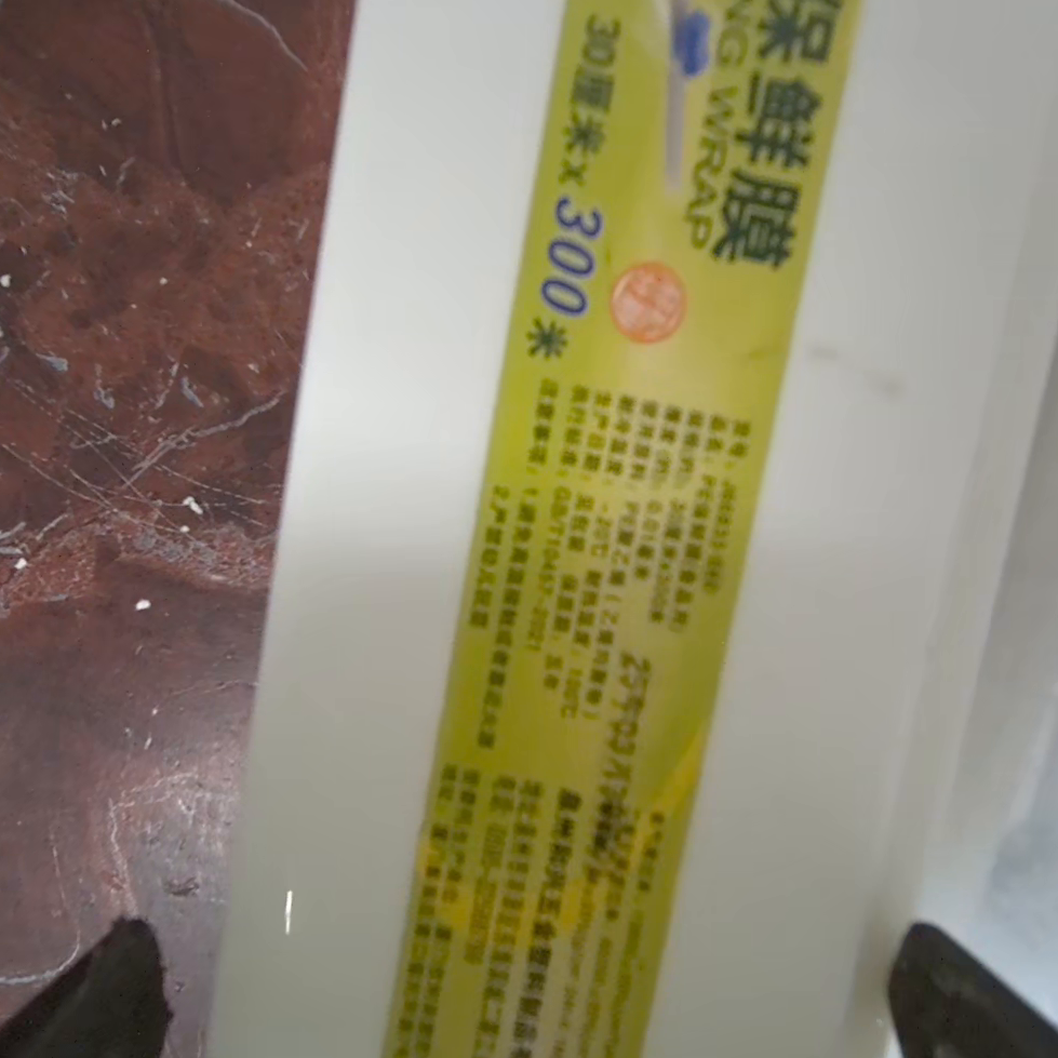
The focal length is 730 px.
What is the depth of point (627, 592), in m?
0.085
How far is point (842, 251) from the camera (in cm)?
8.2
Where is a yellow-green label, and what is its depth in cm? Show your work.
Pixel: (712, 4)
Edges: (481, 503), (743, 556)
Apparent size = √((743 − 481)² + (556 − 503)²) = 267 px
True size ≈ 3.1 cm
Depth = focal length × true size / apparent size = 730 × 3.1 / 267 = 8.5 cm
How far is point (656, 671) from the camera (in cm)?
8.6
